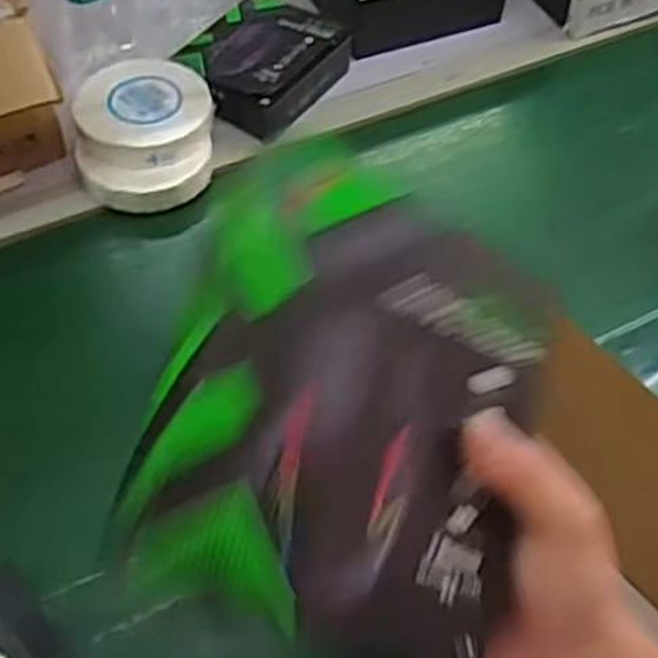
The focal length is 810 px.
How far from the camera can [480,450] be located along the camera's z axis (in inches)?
13.49

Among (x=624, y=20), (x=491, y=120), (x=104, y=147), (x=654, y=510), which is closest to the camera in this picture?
(x=654, y=510)

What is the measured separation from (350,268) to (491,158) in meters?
0.712

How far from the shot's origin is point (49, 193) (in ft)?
3.117

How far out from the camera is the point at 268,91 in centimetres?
96.9

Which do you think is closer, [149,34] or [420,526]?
[420,526]

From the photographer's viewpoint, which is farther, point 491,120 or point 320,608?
point 491,120

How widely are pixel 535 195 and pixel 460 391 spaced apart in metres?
0.701

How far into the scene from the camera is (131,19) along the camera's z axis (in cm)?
106.7

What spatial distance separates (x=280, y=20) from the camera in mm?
1041

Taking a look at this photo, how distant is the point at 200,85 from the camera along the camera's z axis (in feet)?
3.171

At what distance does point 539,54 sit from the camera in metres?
1.155

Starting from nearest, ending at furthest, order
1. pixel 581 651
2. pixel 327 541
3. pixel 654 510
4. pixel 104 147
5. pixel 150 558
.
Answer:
pixel 150 558 → pixel 327 541 → pixel 581 651 → pixel 654 510 → pixel 104 147

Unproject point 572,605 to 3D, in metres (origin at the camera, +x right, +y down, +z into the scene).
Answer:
(0.104, 0.118, 0.343)

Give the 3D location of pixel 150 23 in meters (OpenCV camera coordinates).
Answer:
(-0.234, -0.401, 1.088)

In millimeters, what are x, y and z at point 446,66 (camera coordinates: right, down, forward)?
(162, -360, 1133)

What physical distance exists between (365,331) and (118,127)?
67.6 cm

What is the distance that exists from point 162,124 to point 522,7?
55.9 cm

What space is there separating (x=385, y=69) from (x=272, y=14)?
17.0cm

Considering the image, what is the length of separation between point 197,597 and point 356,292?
0.450 feet

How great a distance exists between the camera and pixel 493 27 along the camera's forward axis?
115.4 centimetres

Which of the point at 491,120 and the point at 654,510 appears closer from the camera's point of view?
the point at 654,510

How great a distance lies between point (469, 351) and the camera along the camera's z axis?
1.198 ft
